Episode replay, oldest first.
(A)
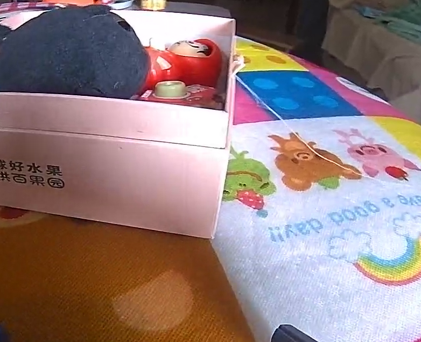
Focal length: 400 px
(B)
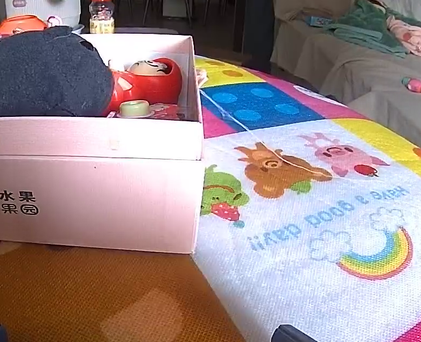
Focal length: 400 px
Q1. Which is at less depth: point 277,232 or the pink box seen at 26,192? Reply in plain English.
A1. Of point 277,232 and the pink box seen at 26,192, the shallower in depth is the pink box seen at 26,192.

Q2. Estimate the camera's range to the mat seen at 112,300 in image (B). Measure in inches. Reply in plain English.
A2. The estimated depth of the mat seen at 112,300 in image (B) from the camera is 6.3 in.

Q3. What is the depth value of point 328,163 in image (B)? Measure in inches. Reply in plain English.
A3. From where the picture was taken, point 328,163 in image (B) is about 11.3 in away.

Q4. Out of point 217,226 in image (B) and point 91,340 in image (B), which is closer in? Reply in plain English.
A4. Of point 217,226 in image (B) and point 91,340 in image (B), the camera is closer to point 91,340 in image (B).

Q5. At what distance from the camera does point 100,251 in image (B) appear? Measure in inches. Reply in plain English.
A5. The camera is separated from point 100,251 in image (B) by 7.4 in.

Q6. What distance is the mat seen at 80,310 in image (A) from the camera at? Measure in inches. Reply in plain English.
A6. The mat seen at 80,310 in image (A) lies at roughly 6.0 in from the camera.

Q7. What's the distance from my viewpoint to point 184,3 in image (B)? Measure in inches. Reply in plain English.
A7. The picture puts point 184,3 in image (B) at a depth of 164.4 in.

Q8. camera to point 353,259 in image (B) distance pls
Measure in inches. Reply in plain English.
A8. Point 353,259 in image (B) has a depth from the camera of 7.8 in.

